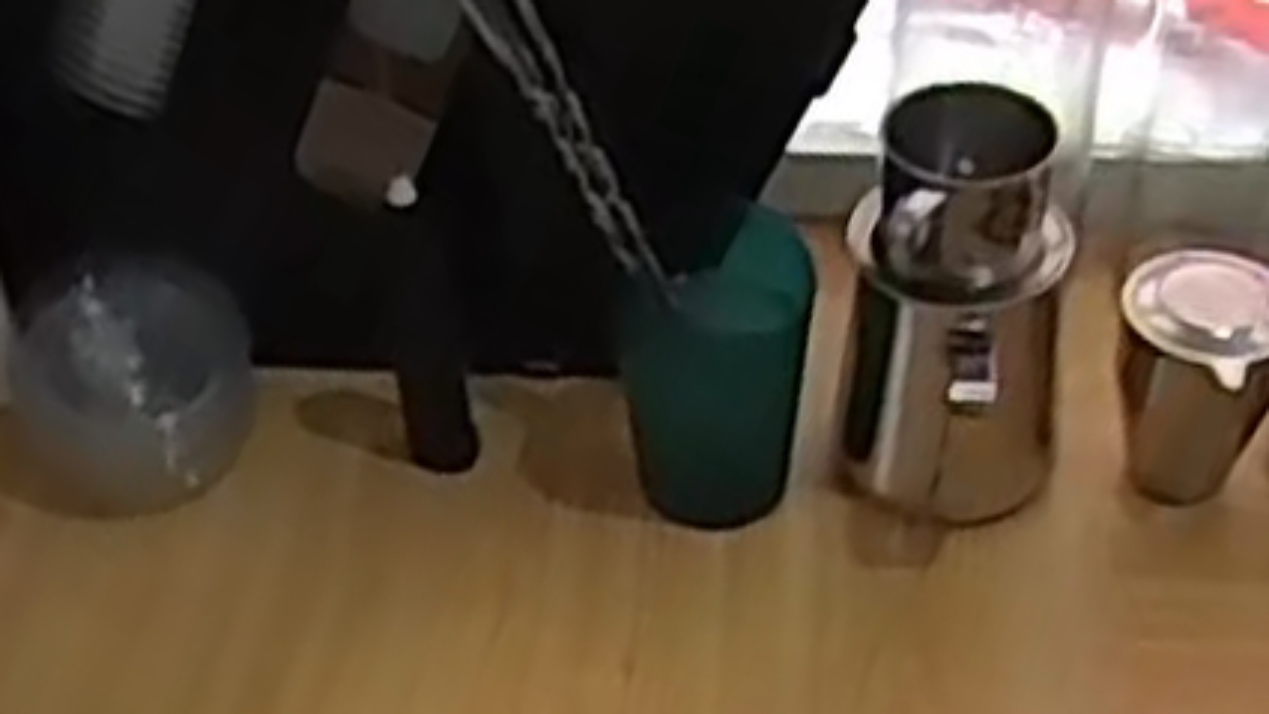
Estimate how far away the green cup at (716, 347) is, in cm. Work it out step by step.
Edge pixels: (752, 204), (704, 529)
Real span: about 12.8 cm
Apparent span = sqrt((752 - 704)^2 + (529 - 204)^2) = 329 px
Focal length: about 2080 px
Depth = focal length * real span / apparent span = 2080 * 12.8 / 329 = 80.9 cm
